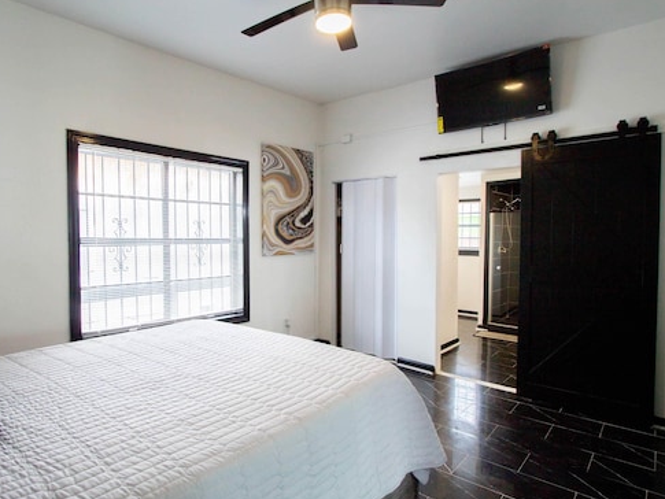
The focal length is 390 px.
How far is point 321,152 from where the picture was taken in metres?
4.84

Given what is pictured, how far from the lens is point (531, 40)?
329cm

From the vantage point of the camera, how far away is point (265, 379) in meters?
1.74

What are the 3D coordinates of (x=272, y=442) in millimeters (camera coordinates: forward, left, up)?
(1235, 200, -627)

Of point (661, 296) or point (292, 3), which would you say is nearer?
point (292, 3)

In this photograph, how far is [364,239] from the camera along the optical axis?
4.61m

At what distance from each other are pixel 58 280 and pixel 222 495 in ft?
7.52

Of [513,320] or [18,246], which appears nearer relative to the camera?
[18,246]

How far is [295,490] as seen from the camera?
124 centimetres

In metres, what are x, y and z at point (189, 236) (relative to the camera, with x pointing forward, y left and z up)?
(3.49, 1.34, 0.12)

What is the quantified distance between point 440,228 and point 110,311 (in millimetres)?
3219

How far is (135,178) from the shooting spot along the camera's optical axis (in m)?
3.05

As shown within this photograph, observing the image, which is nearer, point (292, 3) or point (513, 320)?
point (292, 3)

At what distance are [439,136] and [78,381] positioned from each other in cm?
367

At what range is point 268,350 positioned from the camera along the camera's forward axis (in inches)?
86.2

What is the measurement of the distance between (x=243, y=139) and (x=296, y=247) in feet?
4.49

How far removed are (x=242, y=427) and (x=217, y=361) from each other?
2.48 feet

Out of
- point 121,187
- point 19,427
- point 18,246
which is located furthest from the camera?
point 121,187

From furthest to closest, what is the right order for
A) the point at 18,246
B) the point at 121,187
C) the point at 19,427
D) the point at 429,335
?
the point at 429,335 > the point at 121,187 > the point at 18,246 > the point at 19,427

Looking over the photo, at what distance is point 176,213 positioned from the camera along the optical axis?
3.37 m

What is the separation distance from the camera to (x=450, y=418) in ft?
10.2

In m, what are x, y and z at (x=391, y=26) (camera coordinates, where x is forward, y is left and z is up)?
(2.95, -0.43, 1.66)

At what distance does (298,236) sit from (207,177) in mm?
1317
